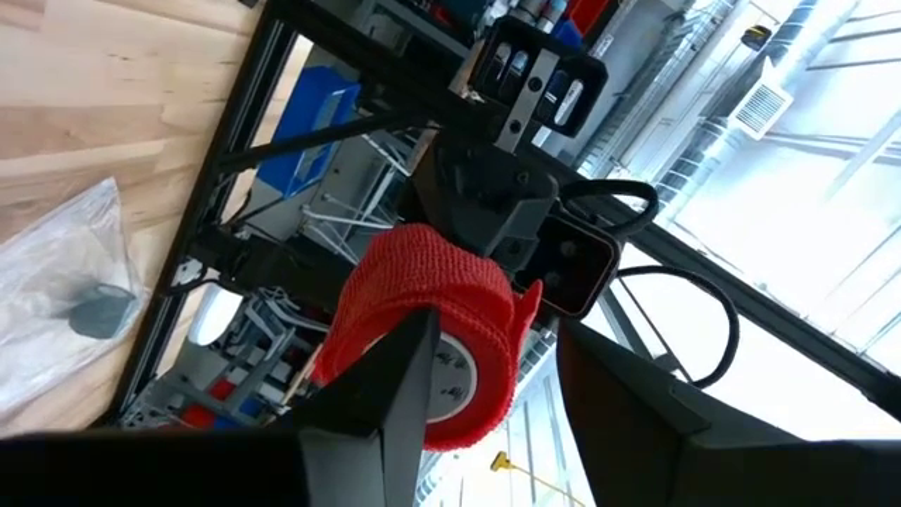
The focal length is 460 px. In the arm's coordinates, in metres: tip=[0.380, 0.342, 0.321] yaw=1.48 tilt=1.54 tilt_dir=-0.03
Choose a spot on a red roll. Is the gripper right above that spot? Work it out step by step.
Red roll: pixel (414, 273)
Where the gripper would land: (493, 331)
Gap right in the image ≈ 0.001 m
Gap up in the image ≈ -0.010 m (measured parallel to the ground, though from here the point appears above the landing spot)
Image right, in the arm's axes = (cos(yaw), sin(yaw)) = (cos(1.48), sin(1.48)) = (0.091, 0.996)
Image up, in the arm's axes = (-sin(yaw), cos(yaw)) = (-0.996, 0.091)
Move = gap right * image right + gap up * image up = 0.001 * (0.091, 0.996) + (-0.010) * (-0.996, 0.091) = (0.010, 0.000) m
New position = tip + move = (0.380, 0.342) + (0.010, 0.000) = (0.390, 0.342) m
Distance to move = sqrt(0.010^2 + 0.000^2) = 0.010 m
Lined up (within 0.02 m)? 0.010 < 0.02, so yes
